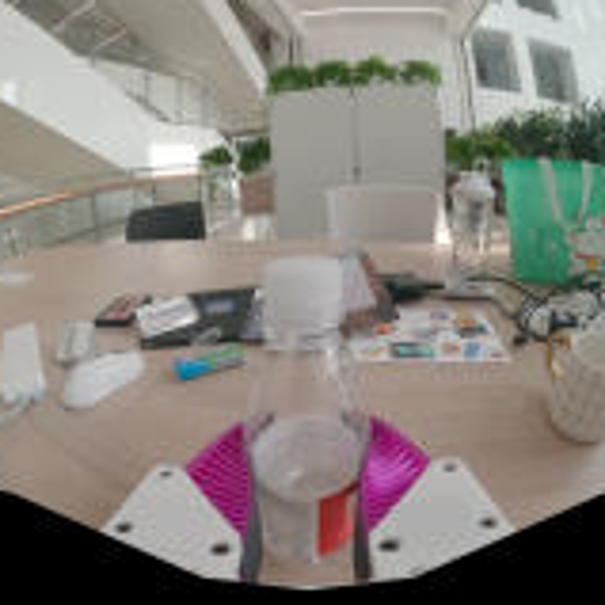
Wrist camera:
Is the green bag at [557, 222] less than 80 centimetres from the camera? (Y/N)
Y
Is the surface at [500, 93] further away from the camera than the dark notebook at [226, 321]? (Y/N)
Y
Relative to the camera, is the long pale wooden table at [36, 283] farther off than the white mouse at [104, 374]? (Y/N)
Y
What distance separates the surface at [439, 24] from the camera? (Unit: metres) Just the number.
4.832
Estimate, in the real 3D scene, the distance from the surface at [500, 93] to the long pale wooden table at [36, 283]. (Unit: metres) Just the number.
7.646
